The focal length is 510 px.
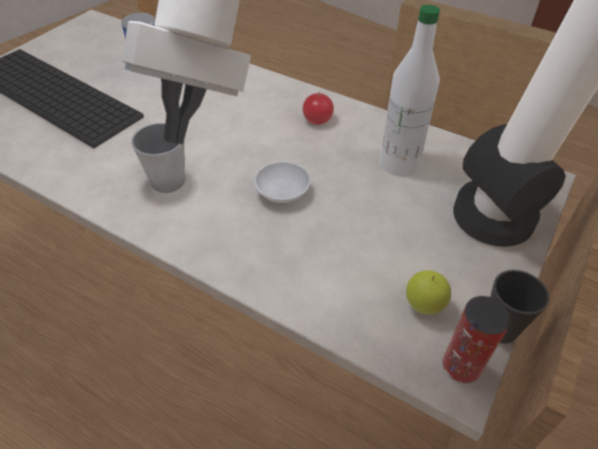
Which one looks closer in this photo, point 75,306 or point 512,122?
point 512,122

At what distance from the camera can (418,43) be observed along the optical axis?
0.796 m

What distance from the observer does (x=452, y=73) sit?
2351mm

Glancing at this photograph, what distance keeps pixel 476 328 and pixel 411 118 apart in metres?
0.404

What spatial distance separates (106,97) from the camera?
1099 mm

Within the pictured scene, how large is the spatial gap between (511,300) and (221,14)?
21.55 inches

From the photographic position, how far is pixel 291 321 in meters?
0.750

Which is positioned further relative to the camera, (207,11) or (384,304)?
(384,304)

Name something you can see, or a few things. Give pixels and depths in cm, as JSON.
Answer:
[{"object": "bottle", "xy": [411, 100], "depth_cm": 84.2}, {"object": "keyboard", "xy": [64, 99], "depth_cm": 109.3}, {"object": "can", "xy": [476, 339], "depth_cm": 60.7}, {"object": "bowl", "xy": [282, 181], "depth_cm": 94.5}]

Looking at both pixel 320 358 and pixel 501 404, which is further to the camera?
pixel 320 358

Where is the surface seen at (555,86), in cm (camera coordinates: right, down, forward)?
(34.0, -18.3, 68.2)

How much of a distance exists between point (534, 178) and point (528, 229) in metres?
0.119

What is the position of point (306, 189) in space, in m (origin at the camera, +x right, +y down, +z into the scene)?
(0.014, -0.061, 0.896)

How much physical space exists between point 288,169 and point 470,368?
1.552 feet

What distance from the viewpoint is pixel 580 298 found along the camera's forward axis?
0.613 metres

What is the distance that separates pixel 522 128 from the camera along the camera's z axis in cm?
73.7

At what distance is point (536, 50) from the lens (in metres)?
2.096

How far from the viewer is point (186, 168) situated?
3.193 ft
